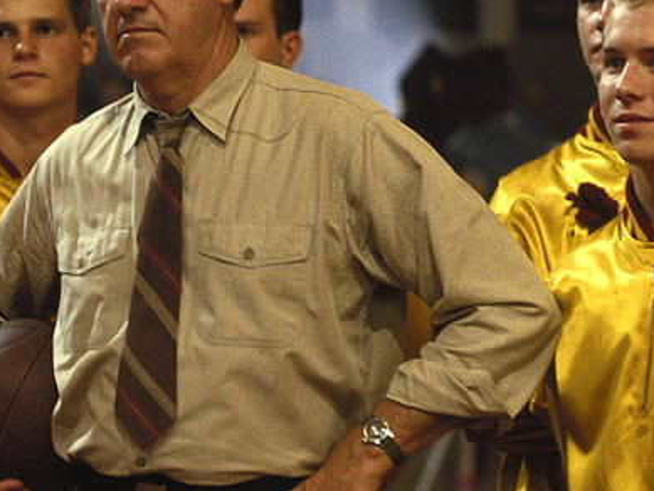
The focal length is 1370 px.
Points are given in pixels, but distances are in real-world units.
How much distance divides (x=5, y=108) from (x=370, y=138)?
3.31 ft

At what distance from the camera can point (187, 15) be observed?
68.2 inches

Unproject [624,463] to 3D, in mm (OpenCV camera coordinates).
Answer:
(396, 293, 1899)

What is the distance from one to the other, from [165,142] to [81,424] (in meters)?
0.38

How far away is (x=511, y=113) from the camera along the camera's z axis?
5.25 meters

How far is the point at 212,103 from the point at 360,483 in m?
0.52

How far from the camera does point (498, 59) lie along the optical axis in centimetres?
504

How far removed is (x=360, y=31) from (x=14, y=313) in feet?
20.1

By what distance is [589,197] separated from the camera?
83.9 inches

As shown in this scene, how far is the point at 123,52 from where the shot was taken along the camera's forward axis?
1.74 metres

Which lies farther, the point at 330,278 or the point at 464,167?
the point at 464,167

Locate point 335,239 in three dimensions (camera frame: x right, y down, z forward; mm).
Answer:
(9, -7, 1725)

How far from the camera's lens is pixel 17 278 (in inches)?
78.2

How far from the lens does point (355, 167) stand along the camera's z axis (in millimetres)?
1717

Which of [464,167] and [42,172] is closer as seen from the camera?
[42,172]

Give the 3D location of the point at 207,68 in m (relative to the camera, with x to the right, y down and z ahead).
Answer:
(-0.16, -0.23, 1.79)

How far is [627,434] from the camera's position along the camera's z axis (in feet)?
6.24

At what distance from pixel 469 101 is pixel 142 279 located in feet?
11.9

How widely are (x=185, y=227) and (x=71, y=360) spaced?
0.76 feet

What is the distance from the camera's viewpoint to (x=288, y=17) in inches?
115
